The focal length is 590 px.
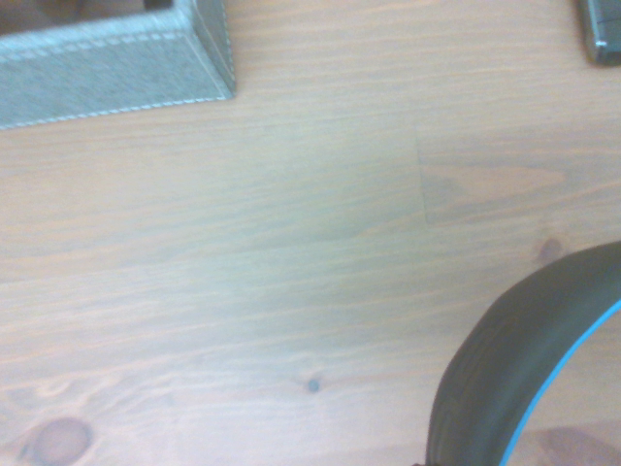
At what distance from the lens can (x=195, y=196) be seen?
25.1 cm

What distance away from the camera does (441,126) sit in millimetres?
249

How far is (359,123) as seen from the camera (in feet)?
0.819

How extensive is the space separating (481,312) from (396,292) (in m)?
0.037

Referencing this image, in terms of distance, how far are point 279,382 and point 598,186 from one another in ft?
0.515

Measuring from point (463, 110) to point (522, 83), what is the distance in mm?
27

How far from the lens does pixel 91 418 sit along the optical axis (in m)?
0.254

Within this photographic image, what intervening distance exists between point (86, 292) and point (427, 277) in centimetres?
14.5

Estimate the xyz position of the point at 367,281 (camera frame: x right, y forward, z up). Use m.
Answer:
(0.024, 0.250, -0.023)

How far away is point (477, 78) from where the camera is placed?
24.9 centimetres

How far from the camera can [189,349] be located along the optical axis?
0.252 metres

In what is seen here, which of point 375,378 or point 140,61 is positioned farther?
point 375,378

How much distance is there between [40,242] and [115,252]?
0.033 metres

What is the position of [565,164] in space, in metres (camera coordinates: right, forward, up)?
(0.106, 0.248, 0.026)

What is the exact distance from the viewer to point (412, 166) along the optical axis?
24.9cm

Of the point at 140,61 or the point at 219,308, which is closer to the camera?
the point at 140,61

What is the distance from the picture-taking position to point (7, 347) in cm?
25.3

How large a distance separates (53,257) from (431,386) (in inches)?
6.66

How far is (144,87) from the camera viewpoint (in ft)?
0.737

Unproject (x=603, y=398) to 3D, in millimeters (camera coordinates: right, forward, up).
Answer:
(123, 251, -72)
